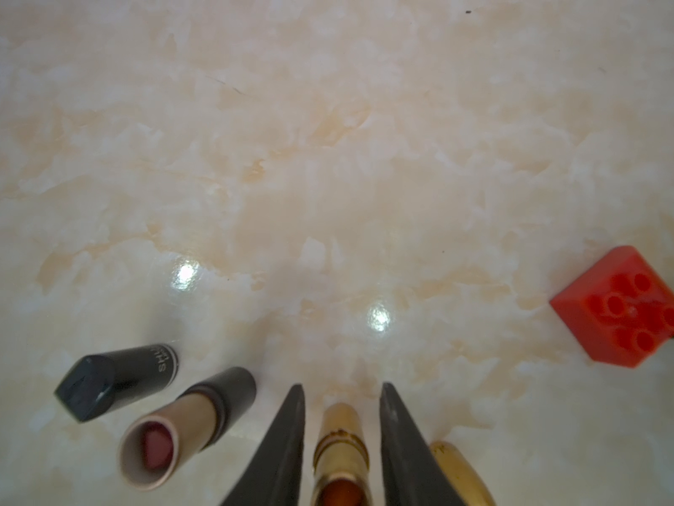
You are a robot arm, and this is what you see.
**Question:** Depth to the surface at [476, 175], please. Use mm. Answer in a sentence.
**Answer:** The surface at [476, 175] appears at a camera distance of 155 mm.

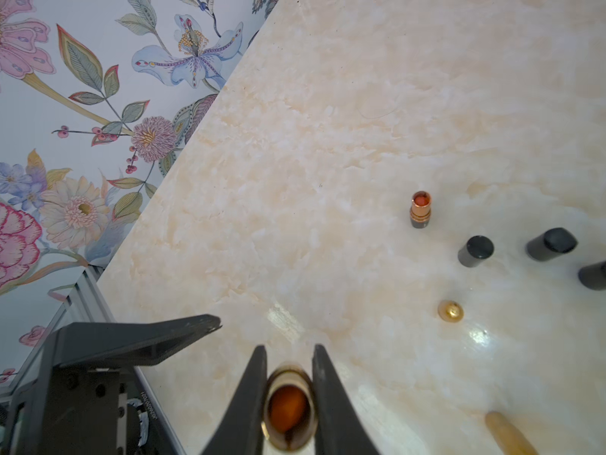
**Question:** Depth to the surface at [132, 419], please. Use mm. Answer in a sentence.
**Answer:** The surface at [132, 419] appears at a camera distance of 157 mm.

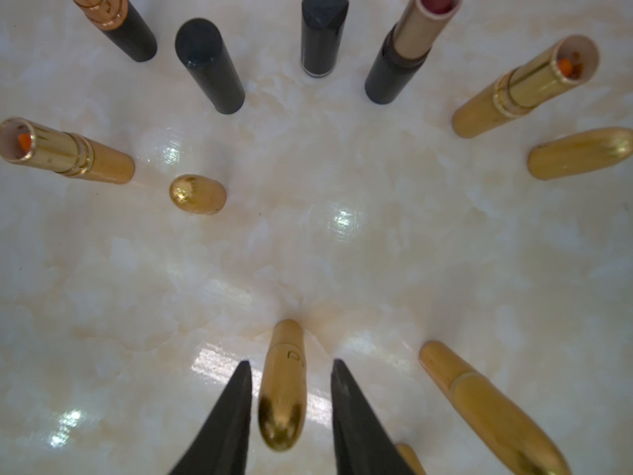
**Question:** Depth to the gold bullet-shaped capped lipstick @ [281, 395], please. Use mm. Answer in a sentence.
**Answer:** The gold bullet-shaped capped lipstick @ [281, 395] appears at a camera distance of 92 mm.

